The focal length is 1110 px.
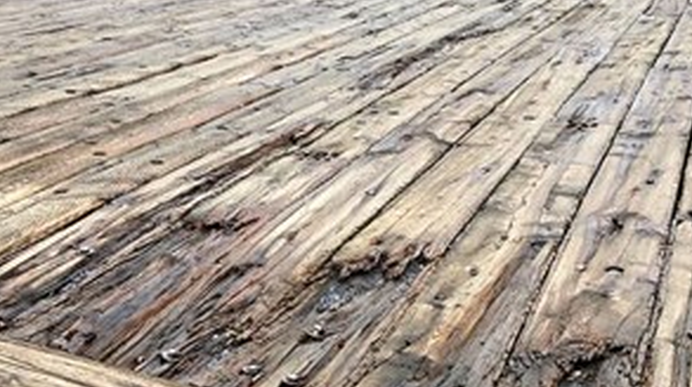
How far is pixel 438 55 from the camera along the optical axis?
447 centimetres

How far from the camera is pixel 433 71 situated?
13.5ft

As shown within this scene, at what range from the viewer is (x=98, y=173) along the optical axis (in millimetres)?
2671

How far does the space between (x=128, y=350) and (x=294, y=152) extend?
1250 mm

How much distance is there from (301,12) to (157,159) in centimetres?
314

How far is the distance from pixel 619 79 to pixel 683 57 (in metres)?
0.57

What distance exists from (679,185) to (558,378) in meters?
1.12

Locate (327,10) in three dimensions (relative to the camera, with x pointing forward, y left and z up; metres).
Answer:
(5.93, 0.10, 0.97)

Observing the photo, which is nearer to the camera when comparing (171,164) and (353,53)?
(171,164)

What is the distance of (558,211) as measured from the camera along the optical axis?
2.38 m

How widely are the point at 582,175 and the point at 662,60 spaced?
184 cm

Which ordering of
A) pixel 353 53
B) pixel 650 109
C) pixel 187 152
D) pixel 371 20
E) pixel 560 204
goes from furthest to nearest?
pixel 371 20
pixel 353 53
pixel 650 109
pixel 187 152
pixel 560 204

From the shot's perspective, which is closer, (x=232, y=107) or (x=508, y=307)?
(x=508, y=307)

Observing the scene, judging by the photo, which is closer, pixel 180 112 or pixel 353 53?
pixel 180 112

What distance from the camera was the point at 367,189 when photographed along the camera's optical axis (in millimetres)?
2561

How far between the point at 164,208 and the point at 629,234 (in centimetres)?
97

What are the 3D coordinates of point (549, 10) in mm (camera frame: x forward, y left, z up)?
(5919, -1075, 968)

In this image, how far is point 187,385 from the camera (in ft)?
5.20

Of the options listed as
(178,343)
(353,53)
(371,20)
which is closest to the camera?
(178,343)

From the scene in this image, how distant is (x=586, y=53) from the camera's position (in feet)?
14.7

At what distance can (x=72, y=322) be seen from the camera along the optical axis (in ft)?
5.91

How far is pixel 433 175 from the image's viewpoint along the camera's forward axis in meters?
2.69

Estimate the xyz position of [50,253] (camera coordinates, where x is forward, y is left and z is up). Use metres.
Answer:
(2.11, 0.56, -0.11)
